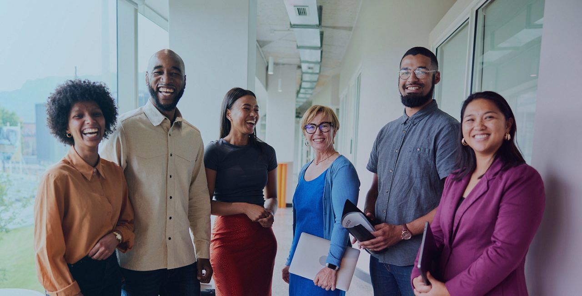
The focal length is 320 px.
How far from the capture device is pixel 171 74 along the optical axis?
1.69 meters

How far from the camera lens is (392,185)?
162 centimetres

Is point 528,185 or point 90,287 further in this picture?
point 90,287

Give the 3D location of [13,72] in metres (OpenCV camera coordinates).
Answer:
(-1.97, -0.54, 2.27)

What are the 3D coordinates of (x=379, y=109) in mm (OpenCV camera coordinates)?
(994, -429, 3580)

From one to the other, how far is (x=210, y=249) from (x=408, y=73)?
5.01 ft

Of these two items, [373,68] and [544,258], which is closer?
[544,258]

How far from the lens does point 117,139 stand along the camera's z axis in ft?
5.17

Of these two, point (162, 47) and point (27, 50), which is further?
point (162, 47)

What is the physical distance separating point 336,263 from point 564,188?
38.1 inches

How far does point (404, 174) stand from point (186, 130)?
1.20m

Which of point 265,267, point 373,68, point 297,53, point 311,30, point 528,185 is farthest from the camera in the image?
point 297,53

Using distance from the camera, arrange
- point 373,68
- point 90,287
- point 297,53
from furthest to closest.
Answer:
point 297,53 → point 373,68 → point 90,287

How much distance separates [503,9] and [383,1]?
1.90 m

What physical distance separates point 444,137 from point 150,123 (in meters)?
1.47

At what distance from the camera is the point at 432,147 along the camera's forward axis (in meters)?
1.50

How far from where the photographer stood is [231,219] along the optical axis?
195cm

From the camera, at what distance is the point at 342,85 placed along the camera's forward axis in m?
7.69

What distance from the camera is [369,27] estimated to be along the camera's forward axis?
4.07 m

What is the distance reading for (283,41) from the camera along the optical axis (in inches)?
267

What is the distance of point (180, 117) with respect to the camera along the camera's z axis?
177 cm

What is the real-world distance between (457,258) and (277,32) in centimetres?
576

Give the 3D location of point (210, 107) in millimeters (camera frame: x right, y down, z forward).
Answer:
(-766, -388, 3023)
